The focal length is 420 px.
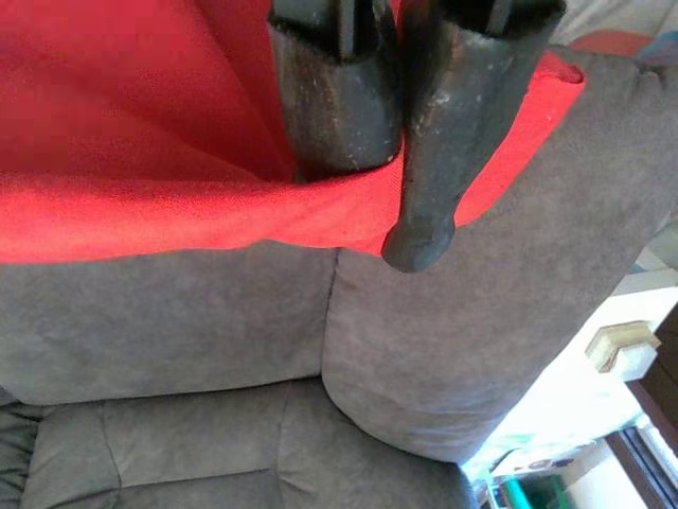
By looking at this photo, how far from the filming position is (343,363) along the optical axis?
22.78 inches

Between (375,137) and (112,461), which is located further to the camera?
(112,461)

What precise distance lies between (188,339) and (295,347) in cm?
15.1

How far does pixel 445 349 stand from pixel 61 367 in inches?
19.78

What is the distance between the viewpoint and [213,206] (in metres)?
0.063

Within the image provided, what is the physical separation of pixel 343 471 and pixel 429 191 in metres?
0.632

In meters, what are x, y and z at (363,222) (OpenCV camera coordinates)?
(0.004, -0.007, 0.080)

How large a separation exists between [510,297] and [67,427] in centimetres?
66.9

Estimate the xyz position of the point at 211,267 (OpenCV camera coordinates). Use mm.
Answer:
(-142, 8, 459)

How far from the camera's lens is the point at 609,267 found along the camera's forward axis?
360 millimetres

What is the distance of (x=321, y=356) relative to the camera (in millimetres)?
661

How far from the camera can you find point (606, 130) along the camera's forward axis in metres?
0.285

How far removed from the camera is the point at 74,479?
611mm

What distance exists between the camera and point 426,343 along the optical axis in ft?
1.457

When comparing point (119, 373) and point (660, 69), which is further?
point (119, 373)

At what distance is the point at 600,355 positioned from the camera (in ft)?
2.873

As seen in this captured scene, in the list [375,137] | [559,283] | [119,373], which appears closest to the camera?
[375,137]

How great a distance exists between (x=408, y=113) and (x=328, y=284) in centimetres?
47.2

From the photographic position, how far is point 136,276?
0.449 metres

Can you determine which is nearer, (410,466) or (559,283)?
(559,283)

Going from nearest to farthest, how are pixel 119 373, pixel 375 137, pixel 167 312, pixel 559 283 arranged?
pixel 375 137 < pixel 559 283 < pixel 167 312 < pixel 119 373

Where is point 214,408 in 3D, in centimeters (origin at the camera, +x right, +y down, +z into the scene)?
(-19.7, 23.1, 64.9)

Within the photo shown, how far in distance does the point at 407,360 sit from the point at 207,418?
1.146 feet
